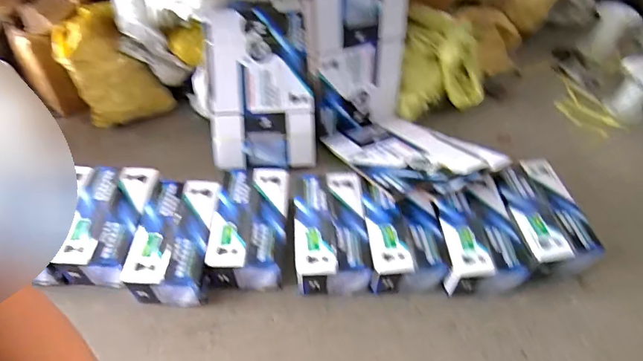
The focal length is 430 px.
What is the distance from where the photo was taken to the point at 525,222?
1.53 meters

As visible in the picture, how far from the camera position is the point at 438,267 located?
1407 millimetres

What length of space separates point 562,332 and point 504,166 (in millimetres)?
661

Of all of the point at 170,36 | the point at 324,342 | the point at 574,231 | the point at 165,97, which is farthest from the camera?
the point at 165,97

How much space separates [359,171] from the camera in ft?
5.29

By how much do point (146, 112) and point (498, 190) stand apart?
147.3cm

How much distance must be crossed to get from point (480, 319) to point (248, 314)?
76.1 cm

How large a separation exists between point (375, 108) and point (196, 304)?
116.4cm

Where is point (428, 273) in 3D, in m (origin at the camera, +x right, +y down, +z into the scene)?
(0.350, 0.306, 1.409)

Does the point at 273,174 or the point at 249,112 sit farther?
the point at 249,112

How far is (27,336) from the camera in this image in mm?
318

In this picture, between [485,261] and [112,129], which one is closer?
[485,261]

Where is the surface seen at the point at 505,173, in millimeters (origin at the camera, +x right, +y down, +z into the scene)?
(673, -26, 1574)

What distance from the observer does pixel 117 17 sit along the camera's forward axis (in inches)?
62.62

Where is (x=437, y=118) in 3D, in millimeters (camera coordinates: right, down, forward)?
(598, -321, 2226)

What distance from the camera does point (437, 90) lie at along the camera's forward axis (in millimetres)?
1993

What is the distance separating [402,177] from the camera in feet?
5.03

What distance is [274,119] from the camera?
1.74m

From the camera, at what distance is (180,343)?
53.70 inches

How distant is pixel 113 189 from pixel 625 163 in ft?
7.78

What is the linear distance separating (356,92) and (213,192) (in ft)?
2.55

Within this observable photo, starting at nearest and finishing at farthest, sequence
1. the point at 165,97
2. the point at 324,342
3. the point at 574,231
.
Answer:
the point at 324,342 < the point at 574,231 < the point at 165,97

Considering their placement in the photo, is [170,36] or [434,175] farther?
[170,36]
